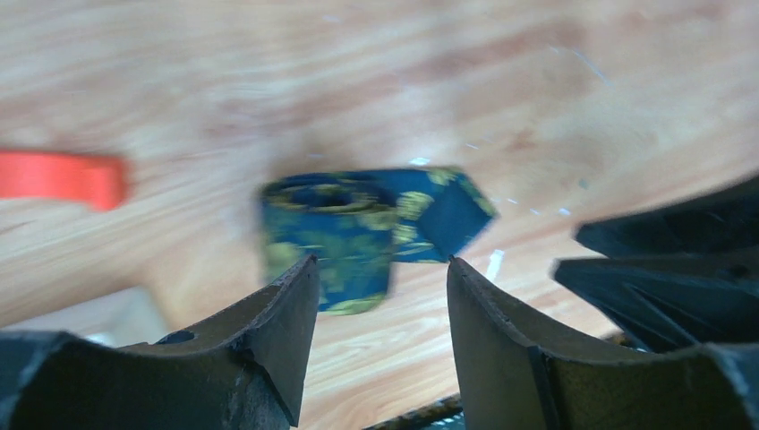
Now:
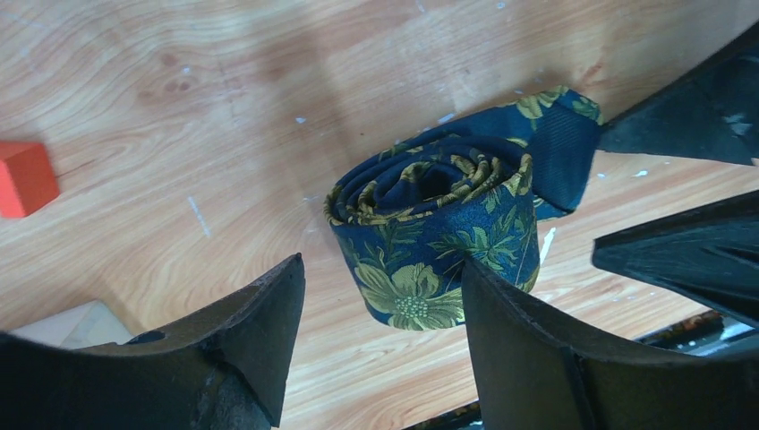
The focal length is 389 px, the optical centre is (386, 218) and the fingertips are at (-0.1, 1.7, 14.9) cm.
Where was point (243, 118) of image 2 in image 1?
[272, 152]
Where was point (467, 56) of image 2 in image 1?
[435, 120]
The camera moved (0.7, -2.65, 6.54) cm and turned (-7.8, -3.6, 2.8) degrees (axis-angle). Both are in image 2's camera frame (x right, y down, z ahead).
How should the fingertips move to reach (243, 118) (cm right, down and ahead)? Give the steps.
In image 1: (272, 152)
Lens distortion: small
Corrected for the turn = (272, 152) rotated by (7.8, 3.6, -2.8) degrees = (291, 103)
Disparity in x = 291 - 243 = 48 px
Pixels from centre = 291 - 386 = -95 px
Depth = (focal length * move right - pixels from centre * move ahead) / disparity = (389 * 0.7 - (-95) * 6.54) / 48 = (272.3 - (-621.3)) / 48 = 893.6 / 48 = 18.6 cm
Right of the camera = (x - centre x) * depth / focal length = (243 - 386) * 18.6 / 389 = -6.8 cm
Down from the camera = (y - centre y) * depth / focal length = (118 - 218) * 18.6 / 389 = -4.8 cm
From the fingertips = (right, down, depth) - fingertips = (-6.8, -4.8, 18.6) - (-0.1, 1.7, 14.9) = (-6.7, -6.5, 3.7) cm
Between the fingers? no
